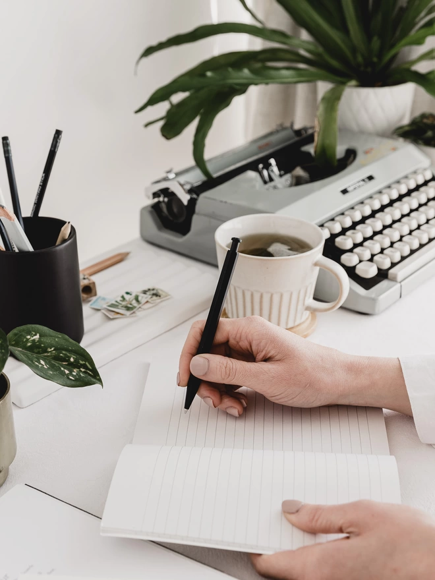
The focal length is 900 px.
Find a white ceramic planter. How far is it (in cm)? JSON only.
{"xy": [373, 107], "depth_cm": 113.0}
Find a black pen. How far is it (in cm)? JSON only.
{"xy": [213, 316], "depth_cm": 71.2}
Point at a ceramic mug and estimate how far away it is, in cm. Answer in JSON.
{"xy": [277, 274], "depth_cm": 78.8}
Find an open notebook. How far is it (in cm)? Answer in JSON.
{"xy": [241, 468], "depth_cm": 63.5}
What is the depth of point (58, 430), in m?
0.722
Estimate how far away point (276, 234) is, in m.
0.850
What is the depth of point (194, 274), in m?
0.951
